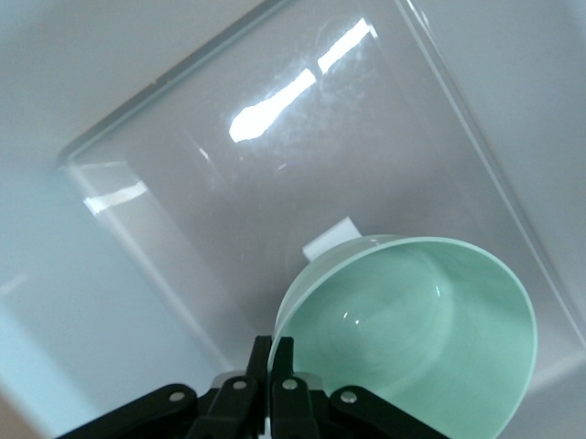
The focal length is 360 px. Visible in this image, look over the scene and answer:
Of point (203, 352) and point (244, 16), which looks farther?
point (203, 352)

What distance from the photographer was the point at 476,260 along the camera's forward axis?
162 millimetres

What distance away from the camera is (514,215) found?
8.51 inches

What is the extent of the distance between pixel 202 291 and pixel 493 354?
0.167 meters

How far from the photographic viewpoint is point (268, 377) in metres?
0.131

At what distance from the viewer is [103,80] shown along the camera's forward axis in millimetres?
197

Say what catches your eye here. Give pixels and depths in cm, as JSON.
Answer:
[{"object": "bowl", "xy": [422, 339], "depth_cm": 20.2}, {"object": "bin floor", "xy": [275, 182], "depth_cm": 21.0}]

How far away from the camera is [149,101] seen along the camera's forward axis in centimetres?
19.8

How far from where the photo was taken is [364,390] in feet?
0.369

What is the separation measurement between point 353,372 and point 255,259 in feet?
0.288

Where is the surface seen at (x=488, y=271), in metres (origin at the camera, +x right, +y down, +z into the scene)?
(0.089, 0.022, 0.162)

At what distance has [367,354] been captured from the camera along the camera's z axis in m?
0.203

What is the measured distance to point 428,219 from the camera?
0.216 meters

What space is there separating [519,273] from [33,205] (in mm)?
303

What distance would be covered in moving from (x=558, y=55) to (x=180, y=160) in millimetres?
217

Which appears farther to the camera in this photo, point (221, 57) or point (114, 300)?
point (114, 300)

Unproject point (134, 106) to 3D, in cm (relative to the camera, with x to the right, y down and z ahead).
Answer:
(-9.2, -6.7, 20.1)

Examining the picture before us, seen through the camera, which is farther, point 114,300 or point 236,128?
point 114,300
